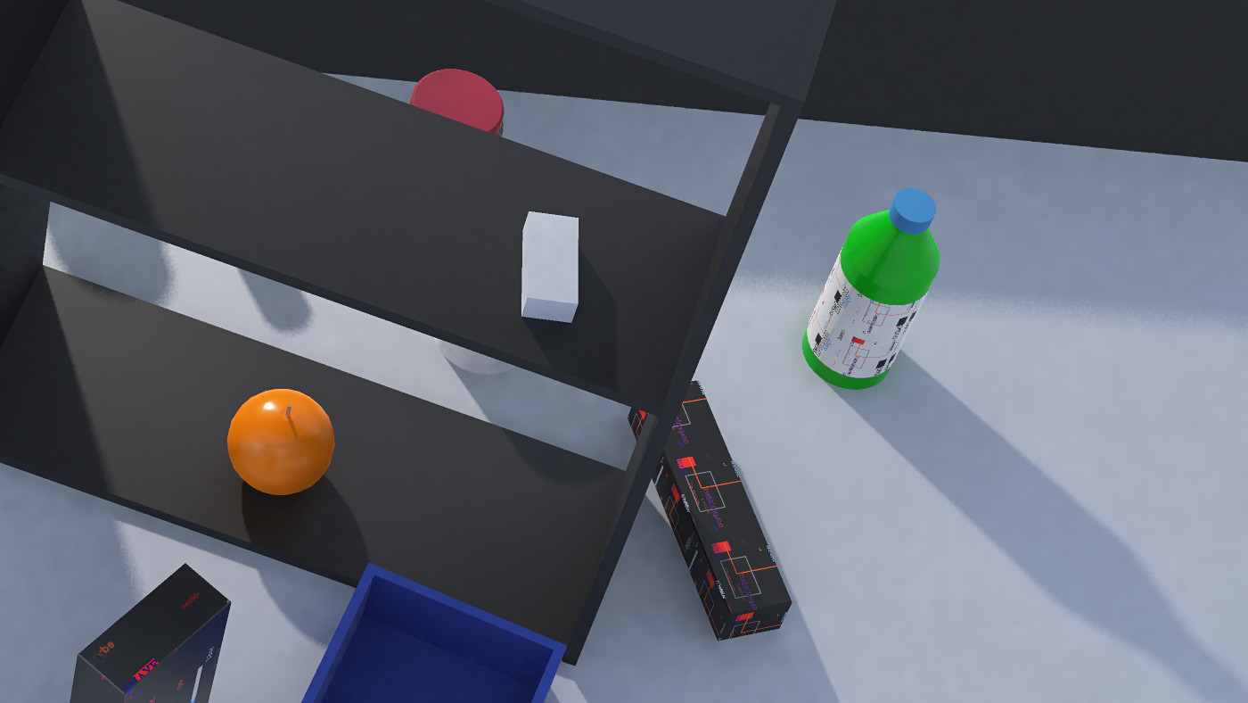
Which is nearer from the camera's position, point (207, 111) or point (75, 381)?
point (207, 111)

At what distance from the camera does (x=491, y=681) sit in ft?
6.90

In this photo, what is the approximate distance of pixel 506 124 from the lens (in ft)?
7.84

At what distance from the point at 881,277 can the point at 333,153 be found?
446 mm

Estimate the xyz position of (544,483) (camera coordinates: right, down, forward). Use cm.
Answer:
(-5.5, 9.0, 219.7)

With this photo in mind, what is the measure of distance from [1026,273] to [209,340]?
0.62m

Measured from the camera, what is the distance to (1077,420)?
234.3 centimetres

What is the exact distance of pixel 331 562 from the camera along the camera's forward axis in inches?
83.59

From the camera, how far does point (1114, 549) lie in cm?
228.2

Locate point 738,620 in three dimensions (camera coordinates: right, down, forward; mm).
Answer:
(77, 180, 2148)

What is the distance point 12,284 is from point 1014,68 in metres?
0.87

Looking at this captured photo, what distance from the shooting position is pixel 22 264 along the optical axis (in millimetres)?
2138

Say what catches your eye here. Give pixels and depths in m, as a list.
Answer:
- block [550,267]: 1.914 m

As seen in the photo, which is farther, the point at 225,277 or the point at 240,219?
the point at 225,277

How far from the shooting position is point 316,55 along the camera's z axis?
251.5 centimetres

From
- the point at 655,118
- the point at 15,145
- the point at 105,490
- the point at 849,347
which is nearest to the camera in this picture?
the point at 15,145

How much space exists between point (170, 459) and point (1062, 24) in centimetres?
82.7

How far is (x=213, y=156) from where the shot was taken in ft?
6.34
